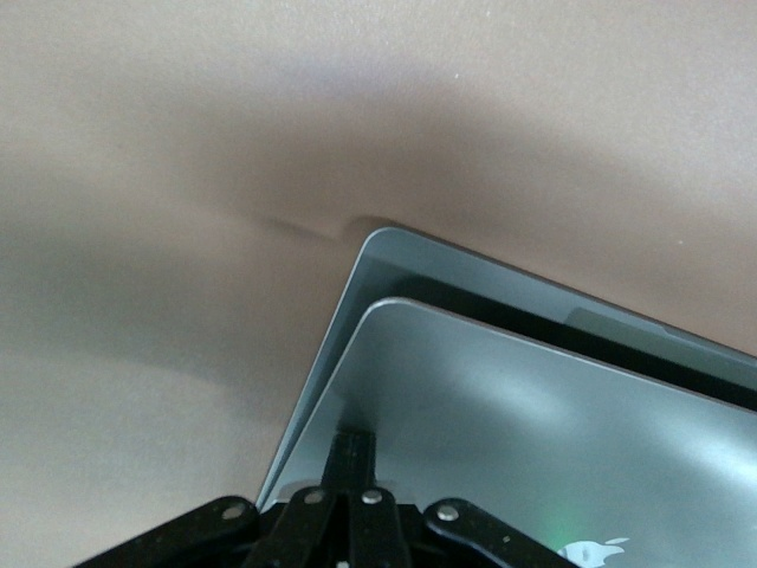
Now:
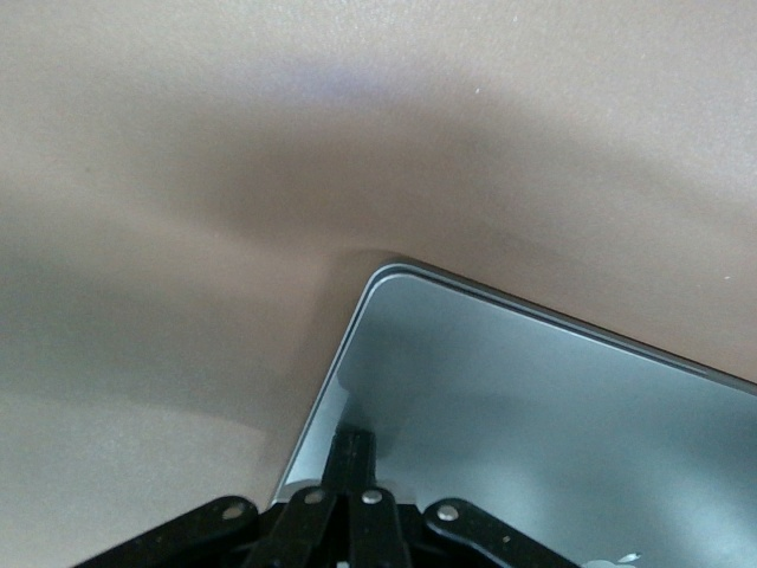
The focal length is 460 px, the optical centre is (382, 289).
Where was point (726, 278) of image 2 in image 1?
[680, 243]
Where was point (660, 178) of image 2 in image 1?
[618, 152]
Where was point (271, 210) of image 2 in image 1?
[278, 181]
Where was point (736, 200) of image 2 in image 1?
[685, 172]
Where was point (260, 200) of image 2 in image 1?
[269, 172]
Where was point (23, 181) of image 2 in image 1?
[63, 156]
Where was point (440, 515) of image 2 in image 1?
on the gripper
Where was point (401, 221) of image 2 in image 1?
[392, 191]
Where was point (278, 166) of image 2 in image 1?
[285, 142]
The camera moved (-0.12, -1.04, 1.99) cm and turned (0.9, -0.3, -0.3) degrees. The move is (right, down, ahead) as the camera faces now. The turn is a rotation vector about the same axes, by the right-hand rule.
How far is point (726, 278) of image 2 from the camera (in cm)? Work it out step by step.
In image 1: (680, 243)
Lens distortion: small
With the camera's turn undone = (680, 243) rotated by (-0.9, 0.3, 0.3) degrees = (683, 252)
Disparity in x = 683 - 726 = -43 px
Pixels from centre = 683 - 382 = 301 px
Depth = (focal length × move right - pixels from centre × move ahead) / disparity = (460 × (-0.12) - 301 × 1.99) / (-43) = (-55.2 - 598.99) / (-43) = -654.19 / (-43) = 15.2 cm
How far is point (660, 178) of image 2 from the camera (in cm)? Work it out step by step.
In image 1: (618, 152)
Lens distortion: small
With the camera's turn undone = (618, 152) rotated by (-0.9, 0.3, 0.3) degrees = (621, 161)
Disparity in x = 621 - 660 = -39 px
Pixels from centre = 621 - 382 = 239 px
Depth = (focal length × move right - pixels from centre × move ahead) / disparity = (460 × (-0.12) - 239 × 1.99) / (-39) = (-55.2 - 475.61) / (-39) = -530.81 / (-39) = 13.6 cm
